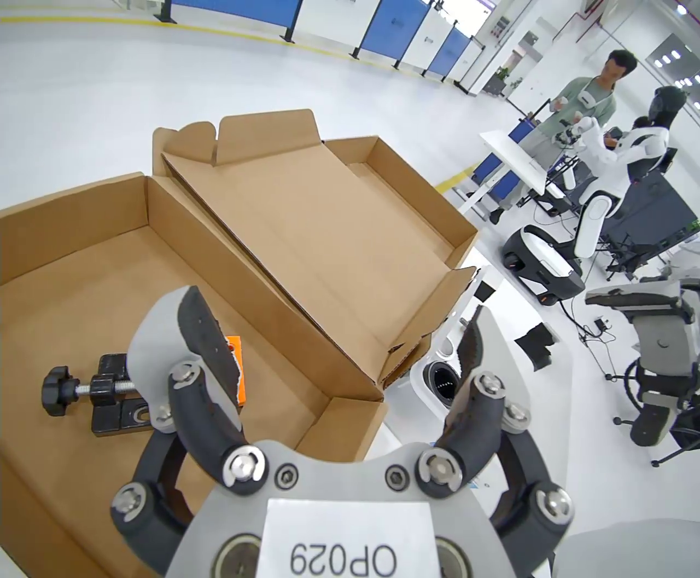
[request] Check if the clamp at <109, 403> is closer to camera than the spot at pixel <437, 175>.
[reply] Yes
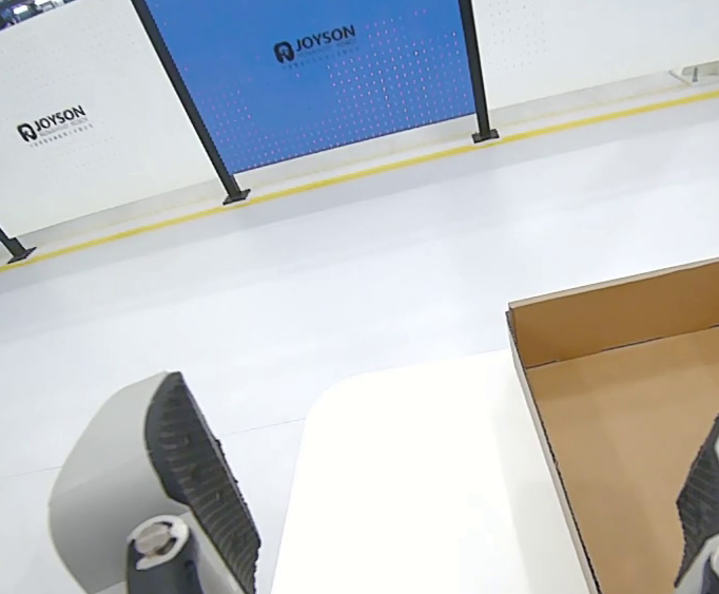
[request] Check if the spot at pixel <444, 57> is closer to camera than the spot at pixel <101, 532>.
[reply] No
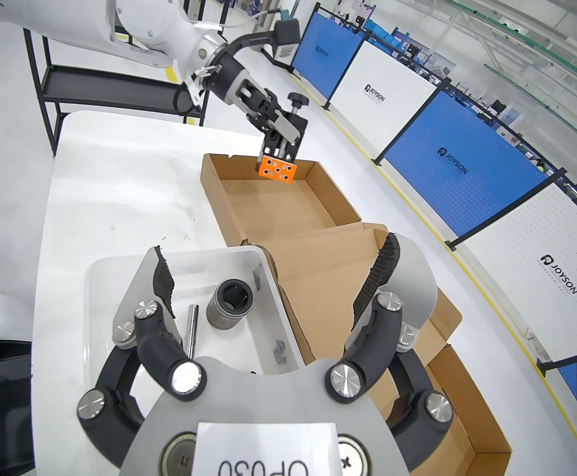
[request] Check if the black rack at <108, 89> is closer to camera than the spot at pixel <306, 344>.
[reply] No
